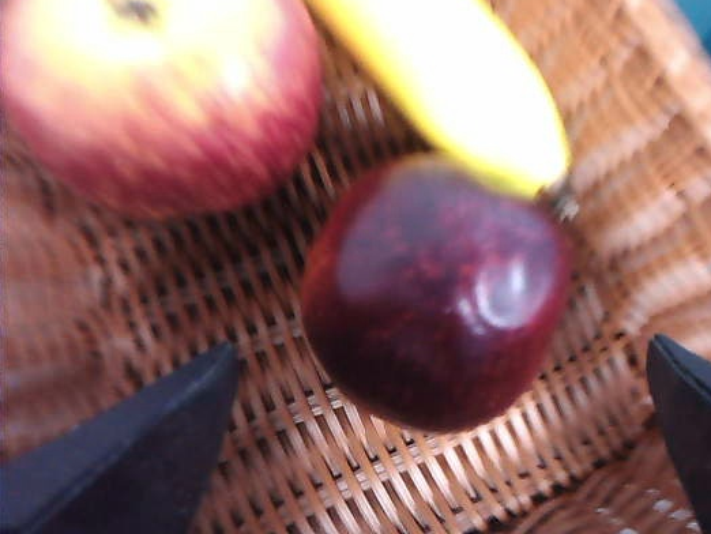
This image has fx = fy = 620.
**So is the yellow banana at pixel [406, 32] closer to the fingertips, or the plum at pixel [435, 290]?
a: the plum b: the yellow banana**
a

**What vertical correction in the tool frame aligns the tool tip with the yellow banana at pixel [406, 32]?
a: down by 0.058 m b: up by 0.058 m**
b

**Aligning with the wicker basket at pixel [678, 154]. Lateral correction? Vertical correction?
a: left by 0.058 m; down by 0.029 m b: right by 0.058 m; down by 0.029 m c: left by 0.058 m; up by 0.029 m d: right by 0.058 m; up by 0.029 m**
d

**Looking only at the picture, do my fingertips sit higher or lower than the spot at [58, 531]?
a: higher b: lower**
a

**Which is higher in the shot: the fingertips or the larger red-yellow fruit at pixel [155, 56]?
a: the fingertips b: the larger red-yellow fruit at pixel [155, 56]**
b

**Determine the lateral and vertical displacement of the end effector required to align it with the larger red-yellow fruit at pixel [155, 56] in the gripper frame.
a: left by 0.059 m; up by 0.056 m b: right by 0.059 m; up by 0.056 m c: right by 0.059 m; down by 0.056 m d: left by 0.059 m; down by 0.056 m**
a

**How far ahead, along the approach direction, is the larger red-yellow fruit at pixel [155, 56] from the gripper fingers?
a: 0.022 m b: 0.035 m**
a

